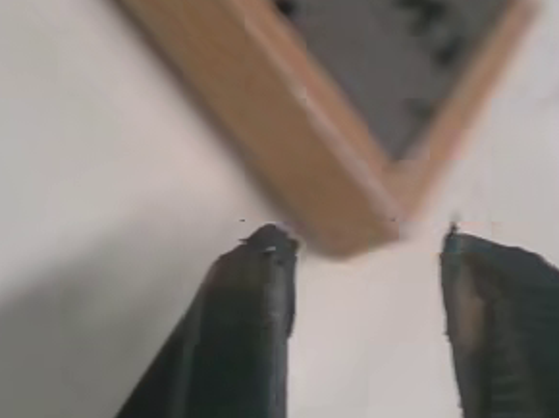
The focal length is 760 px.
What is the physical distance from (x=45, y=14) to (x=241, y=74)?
1.46 inches

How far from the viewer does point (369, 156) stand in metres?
0.15

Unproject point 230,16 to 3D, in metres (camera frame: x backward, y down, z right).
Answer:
(-0.140, -0.036, -0.009)

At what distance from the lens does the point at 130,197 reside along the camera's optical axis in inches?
5.47

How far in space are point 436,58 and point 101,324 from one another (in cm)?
10.7

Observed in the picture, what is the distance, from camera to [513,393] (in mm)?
73

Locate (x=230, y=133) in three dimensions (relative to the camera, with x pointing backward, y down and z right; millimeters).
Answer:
(-160, -16, -10)

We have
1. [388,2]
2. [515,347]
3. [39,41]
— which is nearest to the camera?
[515,347]

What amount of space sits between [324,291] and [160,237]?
0.136 feet

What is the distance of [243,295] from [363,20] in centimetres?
10.4

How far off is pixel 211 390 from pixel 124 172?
0.255ft

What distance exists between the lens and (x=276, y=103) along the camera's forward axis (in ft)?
0.48

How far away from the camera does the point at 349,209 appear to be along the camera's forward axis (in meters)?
0.16

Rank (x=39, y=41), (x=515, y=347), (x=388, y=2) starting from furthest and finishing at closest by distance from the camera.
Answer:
(x=388, y=2) > (x=39, y=41) > (x=515, y=347)

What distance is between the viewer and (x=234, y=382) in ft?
0.23

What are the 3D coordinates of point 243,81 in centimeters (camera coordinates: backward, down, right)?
(-14.7, -2.5, -0.7)

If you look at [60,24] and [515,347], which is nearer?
[515,347]

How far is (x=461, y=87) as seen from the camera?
0.19 meters

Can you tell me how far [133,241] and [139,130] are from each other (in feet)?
0.07

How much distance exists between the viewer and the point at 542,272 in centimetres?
8.4

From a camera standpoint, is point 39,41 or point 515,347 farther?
point 39,41

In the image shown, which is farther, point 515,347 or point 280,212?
point 280,212

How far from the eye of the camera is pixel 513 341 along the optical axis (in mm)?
74
